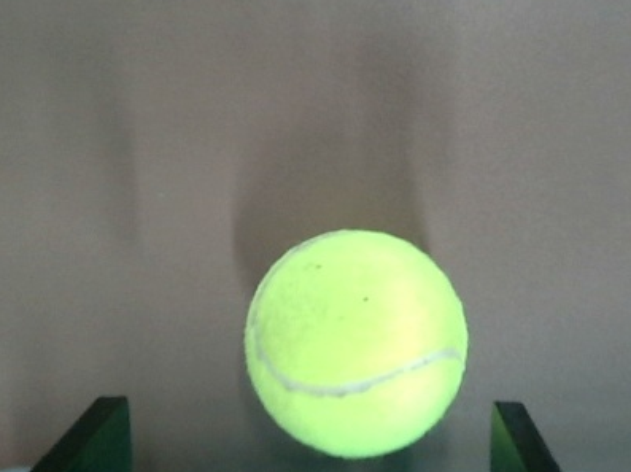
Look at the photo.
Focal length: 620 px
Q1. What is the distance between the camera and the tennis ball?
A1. 15.1 centimeters

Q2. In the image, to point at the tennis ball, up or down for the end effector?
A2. Up

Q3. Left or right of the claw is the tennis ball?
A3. Right

